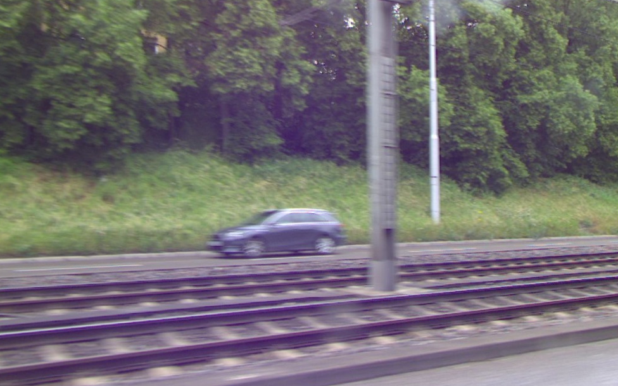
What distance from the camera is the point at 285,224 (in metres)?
19.4

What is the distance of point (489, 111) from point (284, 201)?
56.8 feet

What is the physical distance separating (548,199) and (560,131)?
4.13 metres

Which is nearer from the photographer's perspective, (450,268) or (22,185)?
(450,268)

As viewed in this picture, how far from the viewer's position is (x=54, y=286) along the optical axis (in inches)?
396

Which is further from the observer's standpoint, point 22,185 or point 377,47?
point 22,185

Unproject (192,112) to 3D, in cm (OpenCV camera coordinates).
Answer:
(-682, -448, 3598)

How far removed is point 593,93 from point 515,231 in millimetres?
16895

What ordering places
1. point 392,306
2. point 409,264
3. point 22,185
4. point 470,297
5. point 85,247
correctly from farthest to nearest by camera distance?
point 22,185, point 85,247, point 409,264, point 470,297, point 392,306

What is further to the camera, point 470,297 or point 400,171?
point 400,171

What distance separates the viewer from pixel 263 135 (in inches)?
1085

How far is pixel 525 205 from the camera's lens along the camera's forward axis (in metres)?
33.7

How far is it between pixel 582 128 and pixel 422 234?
15591 mm

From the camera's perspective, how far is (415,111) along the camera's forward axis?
30189 millimetres

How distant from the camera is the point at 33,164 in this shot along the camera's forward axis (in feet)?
72.6

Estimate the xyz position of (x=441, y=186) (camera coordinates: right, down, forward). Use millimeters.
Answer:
(6841, -314, 32554)

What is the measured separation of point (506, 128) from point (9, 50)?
95.0 ft

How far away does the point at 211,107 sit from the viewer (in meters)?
36.9

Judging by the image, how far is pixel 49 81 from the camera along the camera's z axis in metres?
21.2

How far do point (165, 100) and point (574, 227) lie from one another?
22549 mm

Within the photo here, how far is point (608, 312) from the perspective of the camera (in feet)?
25.8

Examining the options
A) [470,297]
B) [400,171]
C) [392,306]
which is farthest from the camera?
[400,171]

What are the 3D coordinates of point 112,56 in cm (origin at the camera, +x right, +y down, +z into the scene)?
(-741, -497, 2321)
